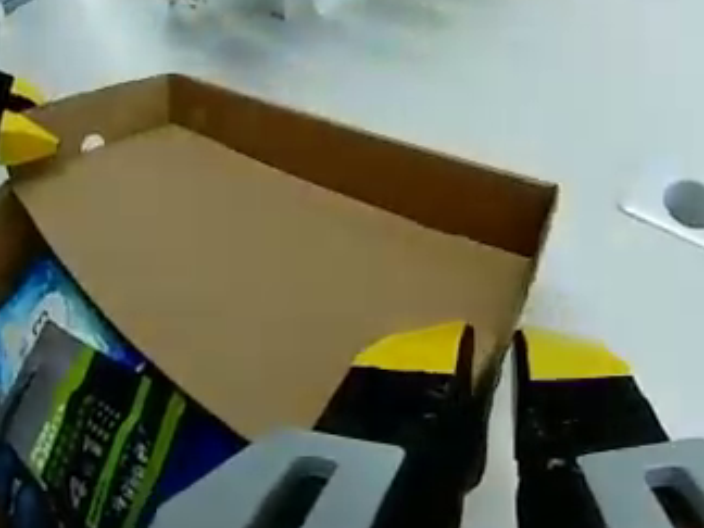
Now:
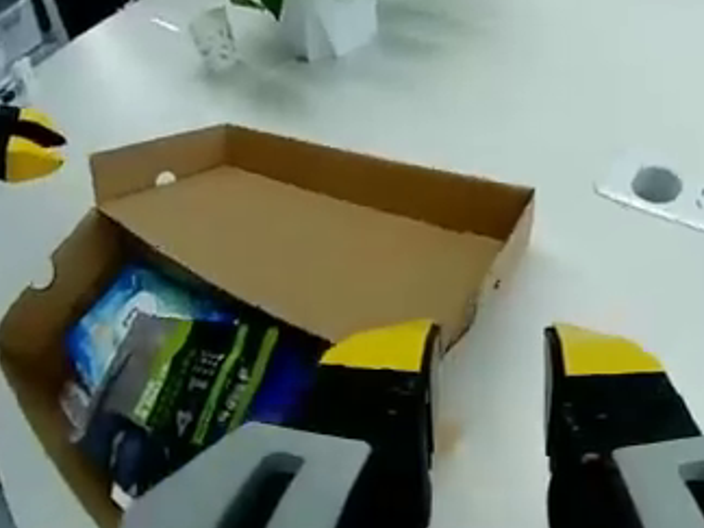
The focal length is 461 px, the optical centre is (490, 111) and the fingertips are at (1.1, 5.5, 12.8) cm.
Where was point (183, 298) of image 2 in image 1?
[90, 316]
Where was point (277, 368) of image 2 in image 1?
[183, 451]
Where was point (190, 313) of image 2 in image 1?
[94, 339]
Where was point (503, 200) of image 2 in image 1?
[516, 199]
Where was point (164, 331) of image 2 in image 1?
[69, 353]
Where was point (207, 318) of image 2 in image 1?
[109, 353]
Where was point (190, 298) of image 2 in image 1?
[95, 318]
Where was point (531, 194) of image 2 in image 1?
[553, 193]
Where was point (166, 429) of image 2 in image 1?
[60, 493]
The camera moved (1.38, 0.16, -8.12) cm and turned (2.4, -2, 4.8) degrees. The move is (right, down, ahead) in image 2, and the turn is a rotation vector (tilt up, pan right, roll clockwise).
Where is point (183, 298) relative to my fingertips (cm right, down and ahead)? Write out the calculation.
Match in image 1: (90, 316)
Lens distortion: too large to triangulate
Depth: about 22.8 cm
Right of the camera: about -19.5 cm
Down from the camera: about 11.9 cm
From the fingertips = (right, down, depth) - fingertips = (-19.5, 11.9, 22.8) - (1.1, 5.5, 12.8) = (-20.6, 6.4, 10.0) cm
Between the fingers? no
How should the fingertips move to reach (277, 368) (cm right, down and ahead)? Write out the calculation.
Match in image 1: (183, 451)
Lens distortion: too large to triangulate
Depth: about 16.9 cm
Right of the camera: about -9.7 cm
Down from the camera: about 11.6 cm
From the fingertips = (right, down, depth) - fingertips = (-9.7, 11.6, 16.9) - (1.1, 5.5, 12.8) = (-10.8, 6.1, 4.1) cm
Between the fingers? no
